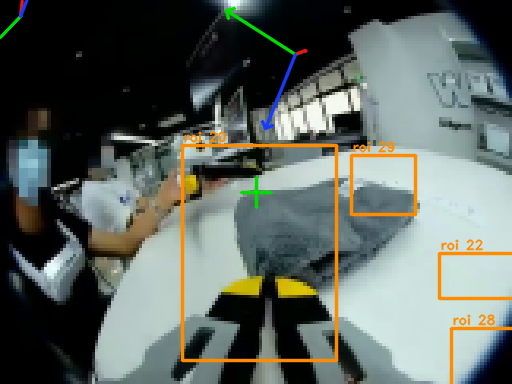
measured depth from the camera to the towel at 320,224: 163 mm
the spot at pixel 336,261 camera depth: 135 mm
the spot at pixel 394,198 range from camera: 167 mm
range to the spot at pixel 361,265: 150 mm
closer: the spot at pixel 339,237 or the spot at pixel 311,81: The spot at pixel 339,237
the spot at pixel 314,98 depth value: 3917 mm
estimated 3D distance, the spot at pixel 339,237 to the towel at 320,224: 28 mm
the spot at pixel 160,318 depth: 126 mm
